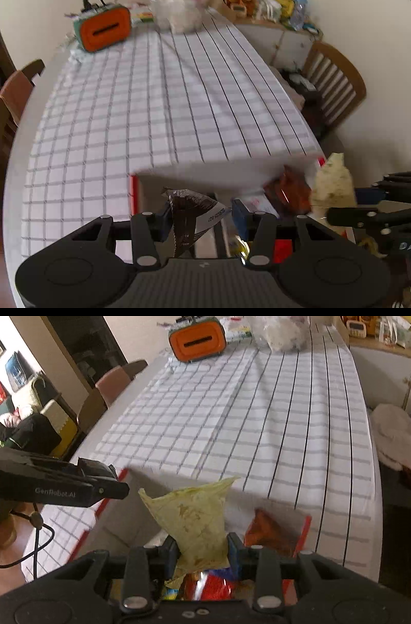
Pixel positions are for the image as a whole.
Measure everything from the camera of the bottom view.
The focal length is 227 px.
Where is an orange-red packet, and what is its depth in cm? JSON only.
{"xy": [266, 529], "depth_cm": 25.4}
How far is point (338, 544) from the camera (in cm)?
28.0
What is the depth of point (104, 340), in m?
2.538
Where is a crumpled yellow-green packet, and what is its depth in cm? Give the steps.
Location: (192, 517)
Edges: (188, 487), (198, 573)
Size in the image = √((198 - 188)² + (573 - 487)²) = 87 px
True size ≈ 5.2 cm
Distance from the camera = focal length × true size / size in the image = 227 × 5.2 / 87 = 13.6 cm
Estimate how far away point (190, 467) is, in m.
0.448
